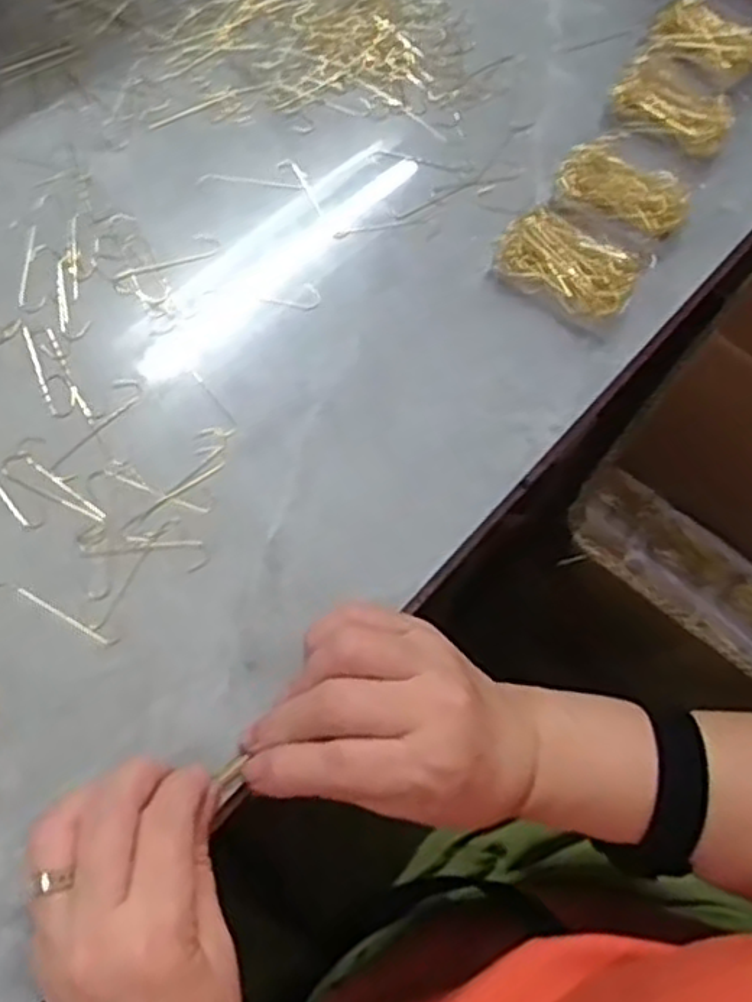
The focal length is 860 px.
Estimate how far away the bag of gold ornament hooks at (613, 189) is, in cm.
49.8
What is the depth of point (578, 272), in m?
0.466
